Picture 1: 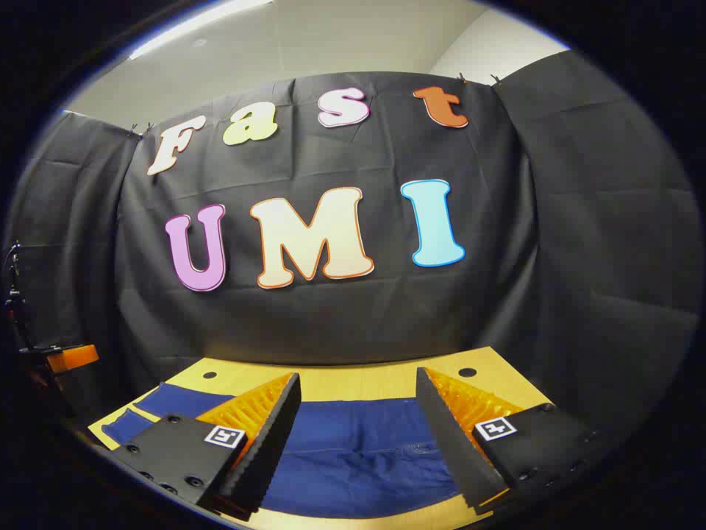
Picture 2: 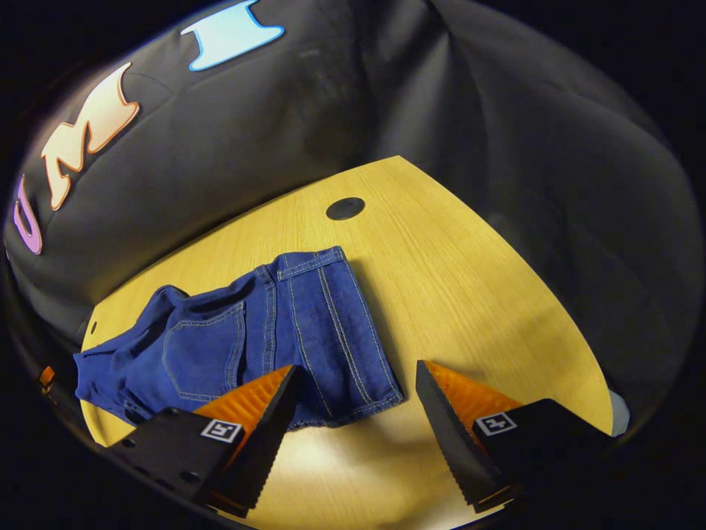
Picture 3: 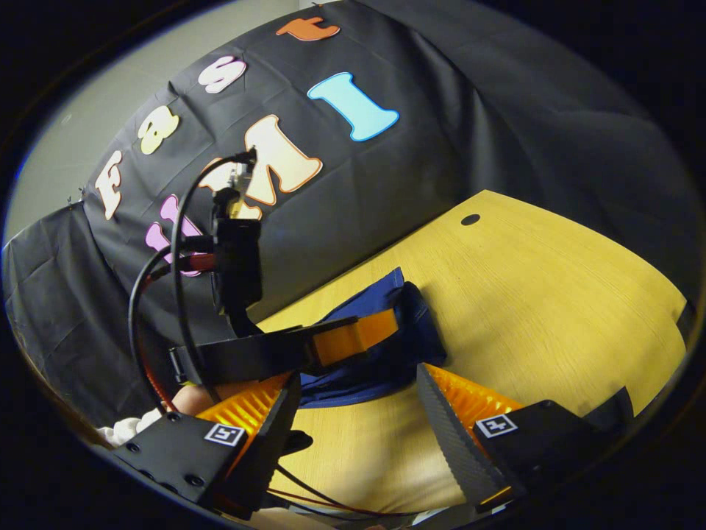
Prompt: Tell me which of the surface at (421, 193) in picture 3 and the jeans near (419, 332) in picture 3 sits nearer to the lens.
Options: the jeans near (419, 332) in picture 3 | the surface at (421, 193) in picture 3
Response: the jeans near (419, 332) in picture 3

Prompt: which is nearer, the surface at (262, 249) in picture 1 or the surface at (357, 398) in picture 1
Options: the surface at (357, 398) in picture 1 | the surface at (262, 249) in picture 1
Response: the surface at (357, 398) in picture 1

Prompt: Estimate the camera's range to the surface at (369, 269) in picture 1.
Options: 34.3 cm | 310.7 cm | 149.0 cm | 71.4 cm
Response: 71.4 cm

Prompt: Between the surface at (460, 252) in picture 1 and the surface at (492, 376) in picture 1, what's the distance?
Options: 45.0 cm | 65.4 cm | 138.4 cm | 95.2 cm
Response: 45.0 cm

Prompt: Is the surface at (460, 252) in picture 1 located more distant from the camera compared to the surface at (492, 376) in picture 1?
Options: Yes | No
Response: Yes

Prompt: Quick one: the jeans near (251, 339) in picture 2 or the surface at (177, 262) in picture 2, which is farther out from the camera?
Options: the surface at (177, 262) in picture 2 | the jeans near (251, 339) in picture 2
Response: the surface at (177, 262) in picture 2

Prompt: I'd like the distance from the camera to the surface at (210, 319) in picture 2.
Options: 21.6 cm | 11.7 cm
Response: 21.6 cm

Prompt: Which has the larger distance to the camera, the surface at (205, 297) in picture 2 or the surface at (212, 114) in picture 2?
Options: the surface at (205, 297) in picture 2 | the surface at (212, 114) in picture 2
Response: the surface at (212, 114) in picture 2

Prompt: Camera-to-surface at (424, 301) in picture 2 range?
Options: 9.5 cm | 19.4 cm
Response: 19.4 cm

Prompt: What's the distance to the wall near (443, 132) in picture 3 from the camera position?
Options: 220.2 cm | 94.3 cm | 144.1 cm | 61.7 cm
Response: 61.7 cm

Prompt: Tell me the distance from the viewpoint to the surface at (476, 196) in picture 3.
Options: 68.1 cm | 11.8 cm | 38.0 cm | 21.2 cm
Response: 68.1 cm

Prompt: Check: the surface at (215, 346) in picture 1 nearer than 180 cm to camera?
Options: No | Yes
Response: Yes

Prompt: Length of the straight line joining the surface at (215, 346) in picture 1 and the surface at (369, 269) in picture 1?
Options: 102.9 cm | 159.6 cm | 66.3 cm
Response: 66.3 cm

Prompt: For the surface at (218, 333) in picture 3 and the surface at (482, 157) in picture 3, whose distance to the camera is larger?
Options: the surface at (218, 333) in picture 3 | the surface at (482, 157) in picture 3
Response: the surface at (218, 333) in picture 3

